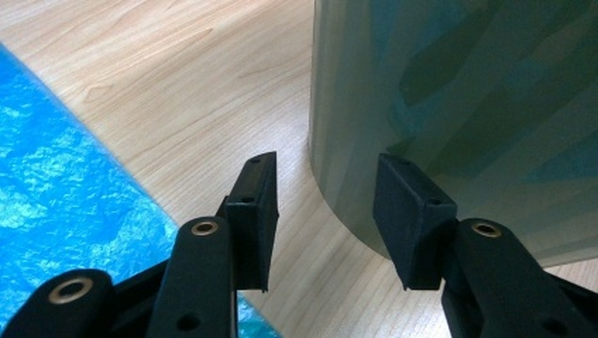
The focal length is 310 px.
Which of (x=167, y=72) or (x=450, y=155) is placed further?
(x=167, y=72)

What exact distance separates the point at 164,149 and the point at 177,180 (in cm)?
2.4

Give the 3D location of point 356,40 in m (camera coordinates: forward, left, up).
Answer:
(0.098, -0.018, 0.042)

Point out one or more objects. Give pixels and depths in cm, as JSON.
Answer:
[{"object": "bucket", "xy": [459, 106], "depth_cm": 8.8}]

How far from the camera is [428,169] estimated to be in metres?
0.095

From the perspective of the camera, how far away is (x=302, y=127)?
0.206m

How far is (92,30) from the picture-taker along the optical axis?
0.781ft

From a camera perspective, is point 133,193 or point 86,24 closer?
point 133,193

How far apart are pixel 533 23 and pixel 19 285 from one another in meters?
0.212

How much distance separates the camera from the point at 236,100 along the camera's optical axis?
0.213 m

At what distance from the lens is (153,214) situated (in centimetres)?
16.3

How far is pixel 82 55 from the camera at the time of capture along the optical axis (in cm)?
22.2

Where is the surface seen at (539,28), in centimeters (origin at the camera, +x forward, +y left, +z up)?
(6.6, -5.2, 3.0)

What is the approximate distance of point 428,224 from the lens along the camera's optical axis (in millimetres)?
74

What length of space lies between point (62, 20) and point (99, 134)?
0.418ft

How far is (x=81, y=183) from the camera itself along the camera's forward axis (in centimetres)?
16.9

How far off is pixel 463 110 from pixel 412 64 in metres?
0.020

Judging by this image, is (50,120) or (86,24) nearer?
(50,120)
